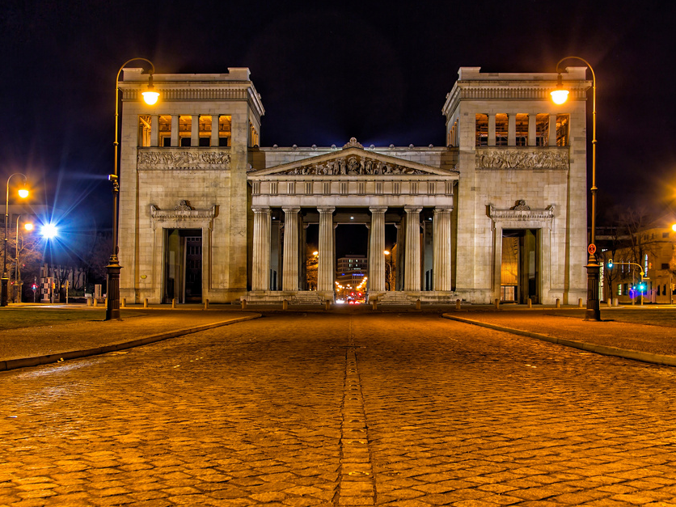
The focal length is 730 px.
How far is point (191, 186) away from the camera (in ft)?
210

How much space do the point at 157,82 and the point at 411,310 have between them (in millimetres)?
30420

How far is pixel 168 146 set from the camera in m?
64.5

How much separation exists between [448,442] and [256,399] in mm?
3338

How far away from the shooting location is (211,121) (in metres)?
64.5

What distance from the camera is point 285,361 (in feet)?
46.2

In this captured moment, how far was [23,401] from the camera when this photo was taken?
886 centimetres

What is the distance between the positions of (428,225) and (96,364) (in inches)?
2314

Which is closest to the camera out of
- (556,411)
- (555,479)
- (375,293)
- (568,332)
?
(555,479)

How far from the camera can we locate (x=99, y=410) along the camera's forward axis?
26.9 feet

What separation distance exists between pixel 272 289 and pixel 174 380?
55137 millimetres

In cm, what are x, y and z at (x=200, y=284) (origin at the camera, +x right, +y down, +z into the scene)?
(-1360, 307, 7277)

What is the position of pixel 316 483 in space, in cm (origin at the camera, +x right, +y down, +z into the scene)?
(-14, 156, 493)

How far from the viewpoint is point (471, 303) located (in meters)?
59.4

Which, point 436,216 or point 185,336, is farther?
point 436,216

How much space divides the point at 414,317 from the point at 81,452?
33.6m

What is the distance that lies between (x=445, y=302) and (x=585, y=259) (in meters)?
16.3

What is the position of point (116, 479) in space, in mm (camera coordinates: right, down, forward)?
(-1536, 1576, 5079)

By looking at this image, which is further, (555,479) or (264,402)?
(264,402)

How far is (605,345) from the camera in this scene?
16.0 m

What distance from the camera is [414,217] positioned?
62391 mm

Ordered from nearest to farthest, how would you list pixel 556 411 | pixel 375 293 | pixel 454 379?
1. pixel 556 411
2. pixel 454 379
3. pixel 375 293

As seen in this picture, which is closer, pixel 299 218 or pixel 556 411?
pixel 556 411
